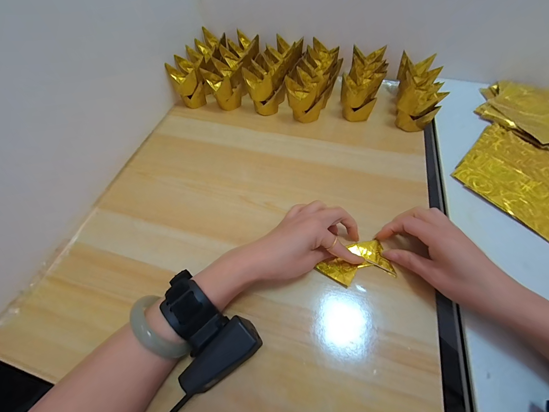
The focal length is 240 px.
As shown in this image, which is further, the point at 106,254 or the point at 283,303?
the point at 106,254

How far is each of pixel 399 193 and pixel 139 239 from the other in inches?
14.00

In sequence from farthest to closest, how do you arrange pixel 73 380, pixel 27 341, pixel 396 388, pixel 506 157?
1. pixel 506 157
2. pixel 27 341
3. pixel 396 388
4. pixel 73 380

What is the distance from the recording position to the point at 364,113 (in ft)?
1.314

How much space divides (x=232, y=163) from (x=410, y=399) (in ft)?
1.138

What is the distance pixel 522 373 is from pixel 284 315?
8.68 inches

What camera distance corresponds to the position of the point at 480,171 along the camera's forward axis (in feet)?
1.085

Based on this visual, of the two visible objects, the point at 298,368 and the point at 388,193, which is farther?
the point at 388,193

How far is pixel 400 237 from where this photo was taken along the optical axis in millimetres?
297

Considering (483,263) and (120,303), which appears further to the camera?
(120,303)

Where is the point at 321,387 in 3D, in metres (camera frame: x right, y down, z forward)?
(0.043, 0.168, 0.219)

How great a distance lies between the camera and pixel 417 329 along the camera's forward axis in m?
0.241

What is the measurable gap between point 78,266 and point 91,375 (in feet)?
0.513

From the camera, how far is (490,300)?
20.7 cm

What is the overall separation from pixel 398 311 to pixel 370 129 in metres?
0.300

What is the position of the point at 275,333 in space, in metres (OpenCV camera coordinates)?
(0.001, 0.131, 0.243)

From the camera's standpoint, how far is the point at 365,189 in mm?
337

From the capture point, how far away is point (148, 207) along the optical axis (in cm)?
33.5

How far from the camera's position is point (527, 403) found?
0.203 meters

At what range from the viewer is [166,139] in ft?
1.350

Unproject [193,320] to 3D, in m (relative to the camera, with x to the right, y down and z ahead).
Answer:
(-0.070, 0.099, 0.204)

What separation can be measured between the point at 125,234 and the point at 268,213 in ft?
0.622

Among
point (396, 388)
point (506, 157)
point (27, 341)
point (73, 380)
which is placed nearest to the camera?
point (73, 380)
